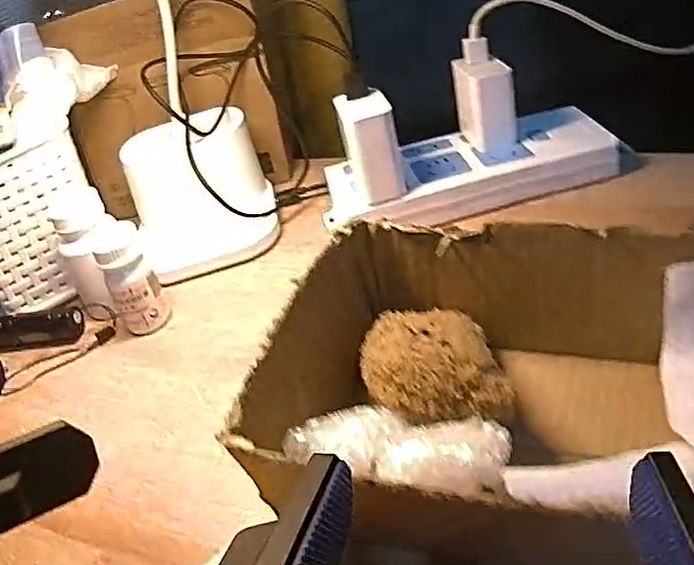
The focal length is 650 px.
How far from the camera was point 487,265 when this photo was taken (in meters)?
0.273

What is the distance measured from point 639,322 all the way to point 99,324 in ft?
1.046

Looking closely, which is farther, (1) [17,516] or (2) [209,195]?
(2) [209,195]

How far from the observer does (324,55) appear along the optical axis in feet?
1.730

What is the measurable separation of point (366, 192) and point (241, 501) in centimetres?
19.4

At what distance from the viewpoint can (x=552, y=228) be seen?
0.250 metres

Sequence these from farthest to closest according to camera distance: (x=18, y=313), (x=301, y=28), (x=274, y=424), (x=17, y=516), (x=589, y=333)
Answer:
1. (x=301, y=28)
2. (x=18, y=313)
3. (x=589, y=333)
4. (x=274, y=424)
5. (x=17, y=516)

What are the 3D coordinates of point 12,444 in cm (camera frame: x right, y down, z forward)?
(-7.9, 3.5, 13.3)

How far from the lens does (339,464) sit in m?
0.117

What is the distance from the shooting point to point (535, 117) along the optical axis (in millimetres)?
440

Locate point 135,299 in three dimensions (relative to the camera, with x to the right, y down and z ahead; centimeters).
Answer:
(-12.4, 0.9, 36.5)

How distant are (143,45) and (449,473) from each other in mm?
359

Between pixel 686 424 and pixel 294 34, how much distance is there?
1.402ft

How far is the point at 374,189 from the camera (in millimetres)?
380

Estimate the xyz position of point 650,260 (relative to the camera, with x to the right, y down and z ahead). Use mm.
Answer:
(119, -9, 238)

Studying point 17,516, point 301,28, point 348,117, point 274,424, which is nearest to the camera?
point 17,516

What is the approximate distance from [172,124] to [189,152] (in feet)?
0.159

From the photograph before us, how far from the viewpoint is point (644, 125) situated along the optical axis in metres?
0.802

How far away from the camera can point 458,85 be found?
41.0 centimetres

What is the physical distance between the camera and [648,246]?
23.6 cm

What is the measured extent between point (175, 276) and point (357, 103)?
0.159 meters

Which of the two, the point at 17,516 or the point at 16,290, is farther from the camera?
the point at 16,290
